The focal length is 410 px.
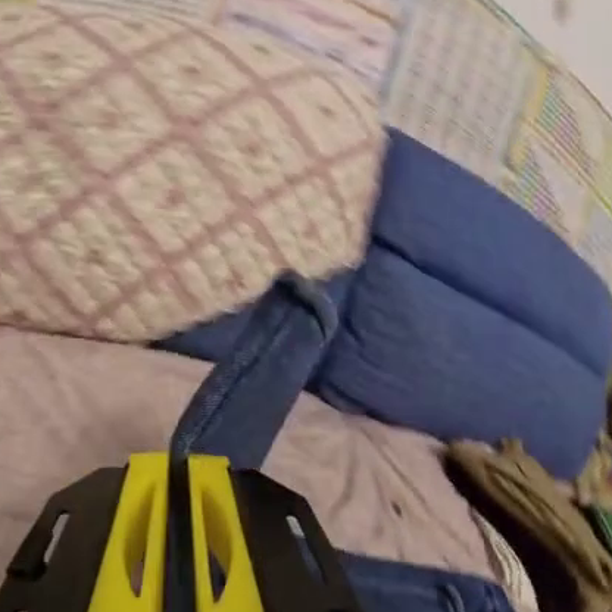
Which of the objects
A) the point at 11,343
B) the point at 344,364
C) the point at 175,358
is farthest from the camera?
the point at 344,364

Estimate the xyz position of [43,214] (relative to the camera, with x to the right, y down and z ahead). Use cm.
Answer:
(-38.9, -17.2, 57.5)

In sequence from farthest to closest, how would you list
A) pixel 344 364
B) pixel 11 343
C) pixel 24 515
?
pixel 344 364 → pixel 11 343 → pixel 24 515

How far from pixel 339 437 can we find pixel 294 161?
1.605 feet

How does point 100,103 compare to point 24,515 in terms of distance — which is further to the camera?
point 100,103

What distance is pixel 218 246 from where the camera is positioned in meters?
0.682

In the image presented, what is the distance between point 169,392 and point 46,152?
445 mm

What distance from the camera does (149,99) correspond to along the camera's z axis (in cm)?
64.8

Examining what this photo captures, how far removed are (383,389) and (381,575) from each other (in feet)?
1.503

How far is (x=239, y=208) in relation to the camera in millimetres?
698

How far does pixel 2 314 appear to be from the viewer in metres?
0.574

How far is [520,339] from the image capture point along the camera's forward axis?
1.013 metres

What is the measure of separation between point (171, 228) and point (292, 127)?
287mm

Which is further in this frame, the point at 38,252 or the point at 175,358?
the point at 175,358

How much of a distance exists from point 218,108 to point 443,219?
0.510m

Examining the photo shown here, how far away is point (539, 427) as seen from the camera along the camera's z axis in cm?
101.4

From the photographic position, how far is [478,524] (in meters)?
0.677

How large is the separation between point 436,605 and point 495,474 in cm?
41.1

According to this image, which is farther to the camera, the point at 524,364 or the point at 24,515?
the point at 524,364

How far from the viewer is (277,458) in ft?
1.892

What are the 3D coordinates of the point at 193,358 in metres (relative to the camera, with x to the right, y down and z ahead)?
(-0.196, 0.087, 0.714)

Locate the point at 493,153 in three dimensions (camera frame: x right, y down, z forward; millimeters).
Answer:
(639, -541, 1377)

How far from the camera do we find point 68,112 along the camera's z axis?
604mm
